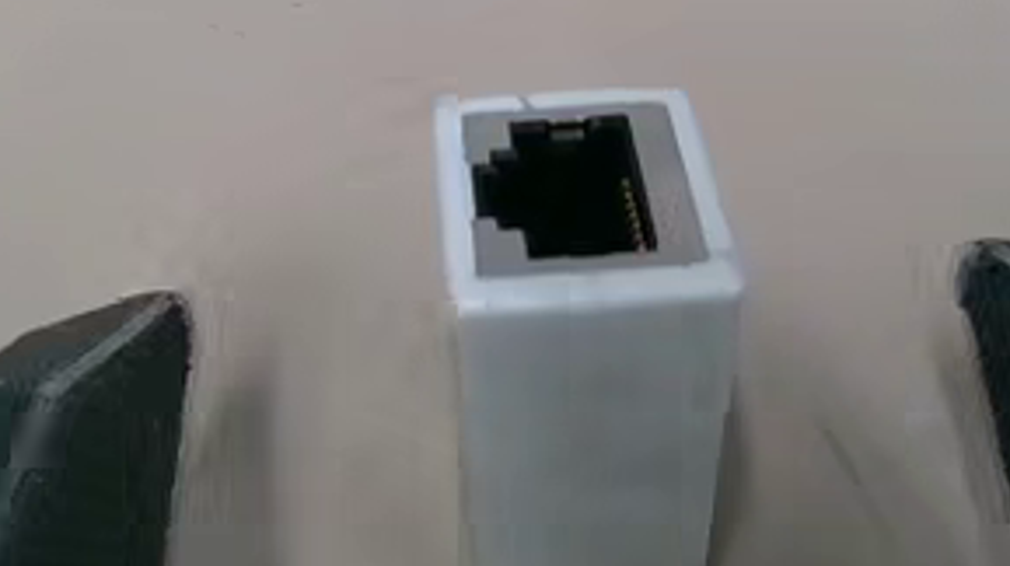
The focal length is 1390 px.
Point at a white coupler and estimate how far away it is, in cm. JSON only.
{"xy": [588, 351], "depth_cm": 7.9}
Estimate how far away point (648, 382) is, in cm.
8.0
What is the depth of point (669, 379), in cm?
8.0
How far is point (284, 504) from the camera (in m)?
0.10
